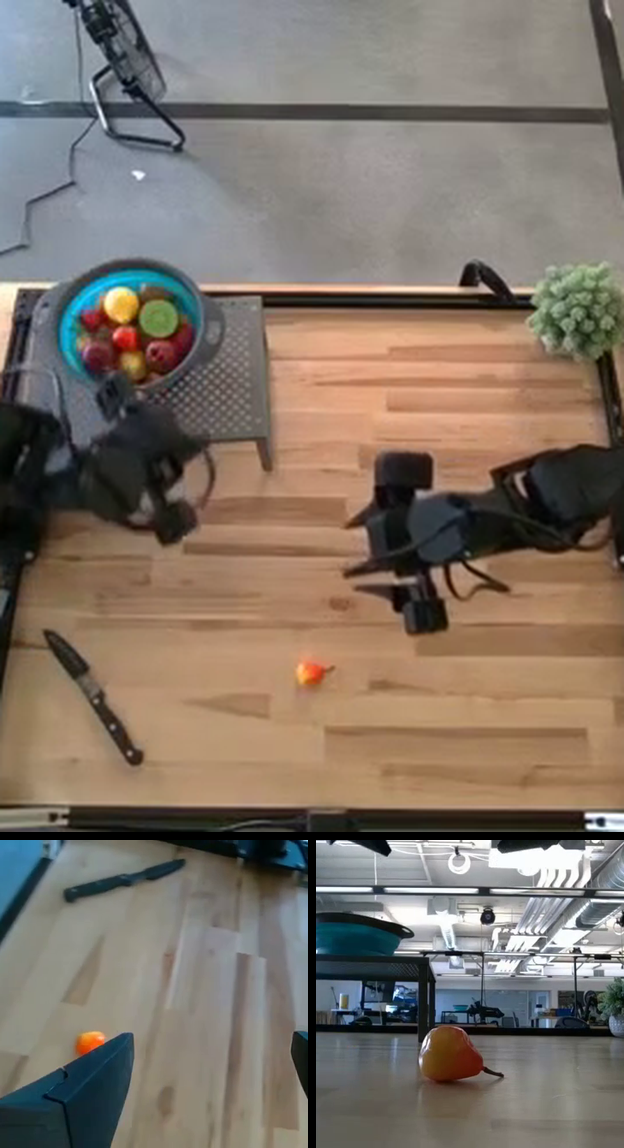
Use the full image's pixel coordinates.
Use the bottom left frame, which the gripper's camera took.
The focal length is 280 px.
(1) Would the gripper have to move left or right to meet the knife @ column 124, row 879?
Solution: Left.
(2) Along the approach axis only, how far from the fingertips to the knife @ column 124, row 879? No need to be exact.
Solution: 0.38 meters.
